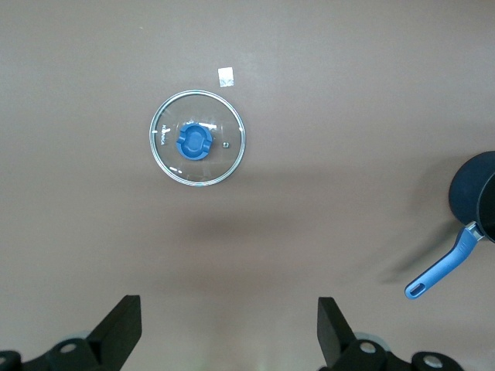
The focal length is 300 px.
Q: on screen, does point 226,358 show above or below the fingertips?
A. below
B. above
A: A. below
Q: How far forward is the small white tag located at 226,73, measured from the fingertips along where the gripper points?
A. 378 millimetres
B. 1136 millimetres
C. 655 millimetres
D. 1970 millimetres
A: A. 378 millimetres
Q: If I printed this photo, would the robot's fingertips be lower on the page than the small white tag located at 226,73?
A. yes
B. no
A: A. yes
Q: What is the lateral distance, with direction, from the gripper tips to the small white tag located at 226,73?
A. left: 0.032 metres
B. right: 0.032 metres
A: A. left: 0.032 metres
